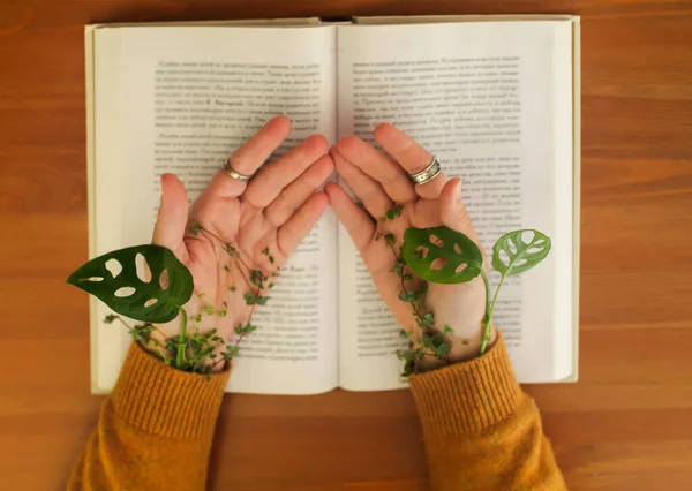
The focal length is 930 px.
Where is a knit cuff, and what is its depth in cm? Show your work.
Position in the image: (166, 397)
Edge pixels: (117, 383), (218, 412)
Apparent span = sqrt((218 - 117)^2 + (412 - 383)^2) = 105 px
Real span: about 6.8 cm
Depth = focal length * real span / apparent span = 930 * 6.8 / 105 = 60.2 cm
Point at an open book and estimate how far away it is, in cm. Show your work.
Position in the image: (336, 96)
Edge pixels: (90, 144), (578, 189)
Apparent span = sqrt((578 - 90)^2 + (189 - 144)^2) = 490 px
Real span: about 32.6 cm
Depth = focal length * real span / apparent span = 930 * 32.6 / 490 = 61.9 cm
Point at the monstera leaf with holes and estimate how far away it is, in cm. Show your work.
Position in the image: (135, 288)
Edge pixels: (70, 274), (192, 291)
Apparent span = sqrt((192 - 70)^2 + (291 - 274)^2) = 123 px
Real span: about 7.1 cm
Depth = focal length * real span / apparent span = 930 * 7.1 / 123 = 53.7 cm
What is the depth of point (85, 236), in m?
0.628
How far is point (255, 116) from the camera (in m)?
0.616
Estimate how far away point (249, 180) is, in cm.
61.2
